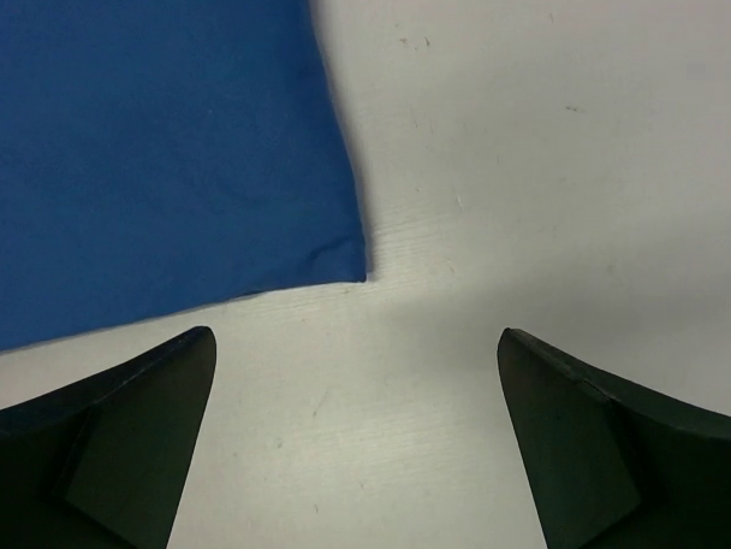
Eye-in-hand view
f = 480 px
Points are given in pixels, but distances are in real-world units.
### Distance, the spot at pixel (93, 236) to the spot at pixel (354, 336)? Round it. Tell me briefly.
approx 21cm

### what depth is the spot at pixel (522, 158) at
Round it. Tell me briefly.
It's about 31cm away.

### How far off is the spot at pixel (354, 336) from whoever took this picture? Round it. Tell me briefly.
33cm, roughly.

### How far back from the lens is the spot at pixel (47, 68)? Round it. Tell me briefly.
I'd estimate 34cm.

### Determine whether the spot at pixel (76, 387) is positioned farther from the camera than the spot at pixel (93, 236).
No.

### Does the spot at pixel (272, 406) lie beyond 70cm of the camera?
No.

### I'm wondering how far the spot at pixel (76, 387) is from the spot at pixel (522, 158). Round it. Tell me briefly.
About 28cm apart.

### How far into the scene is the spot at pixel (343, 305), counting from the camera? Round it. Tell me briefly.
Roughly 33cm from the viewpoint.

